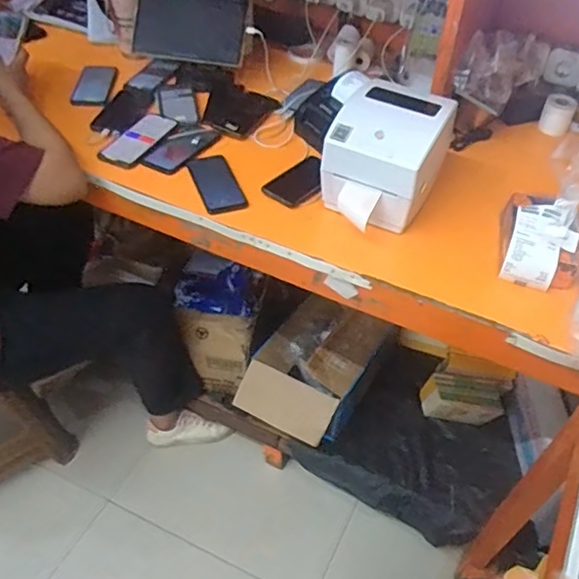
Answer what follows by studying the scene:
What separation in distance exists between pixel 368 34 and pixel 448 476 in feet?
3.518

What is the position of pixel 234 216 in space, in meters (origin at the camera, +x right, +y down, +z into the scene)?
(-0.093, -0.127, 0.993)

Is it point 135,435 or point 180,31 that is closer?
point 180,31

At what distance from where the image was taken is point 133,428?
154.7 centimetres

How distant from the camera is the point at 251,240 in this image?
0.962 m

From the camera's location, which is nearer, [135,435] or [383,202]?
[383,202]

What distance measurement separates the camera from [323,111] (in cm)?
112.1

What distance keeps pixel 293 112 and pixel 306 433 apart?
71.9cm

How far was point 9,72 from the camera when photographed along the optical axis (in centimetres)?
115.5

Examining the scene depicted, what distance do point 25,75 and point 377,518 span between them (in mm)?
1266

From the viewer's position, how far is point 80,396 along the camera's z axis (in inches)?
59.41

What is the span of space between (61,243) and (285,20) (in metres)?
0.761

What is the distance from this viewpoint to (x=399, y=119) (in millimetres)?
908

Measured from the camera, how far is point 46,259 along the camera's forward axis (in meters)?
1.261

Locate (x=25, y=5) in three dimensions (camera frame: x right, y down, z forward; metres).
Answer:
(-0.639, -0.692, 1.459)

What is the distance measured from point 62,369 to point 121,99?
687 mm

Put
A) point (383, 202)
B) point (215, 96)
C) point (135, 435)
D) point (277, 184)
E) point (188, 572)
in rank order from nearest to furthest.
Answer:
point (383, 202)
point (277, 184)
point (215, 96)
point (188, 572)
point (135, 435)

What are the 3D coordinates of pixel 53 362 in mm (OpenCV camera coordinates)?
(-592, 188, 1443)

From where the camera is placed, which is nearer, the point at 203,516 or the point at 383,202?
the point at 383,202

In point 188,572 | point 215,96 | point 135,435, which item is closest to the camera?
point 215,96

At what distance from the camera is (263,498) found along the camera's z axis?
1.469 m

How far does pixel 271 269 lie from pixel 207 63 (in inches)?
22.89

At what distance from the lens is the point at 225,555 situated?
55.10 inches
